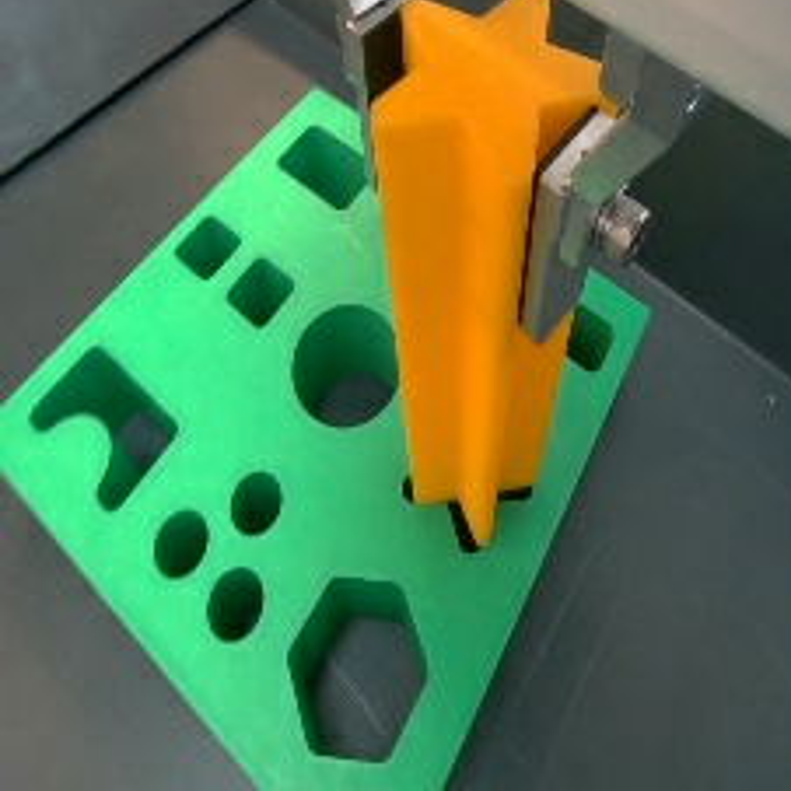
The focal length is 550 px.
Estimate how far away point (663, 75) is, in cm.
9.1
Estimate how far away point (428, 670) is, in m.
0.206
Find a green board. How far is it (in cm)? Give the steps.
Location: (194, 446)
Opposite edges: (100, 313), (523, 593)
Size in the image = √((523 - 100)² + (593 - 313)²) = 507 px
Real size ≈ 22.5 cm
Distance from the camera = focal length · real size / size in the image = 550 · 22.5 / 507 = 24.4 cm
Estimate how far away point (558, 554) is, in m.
0.276
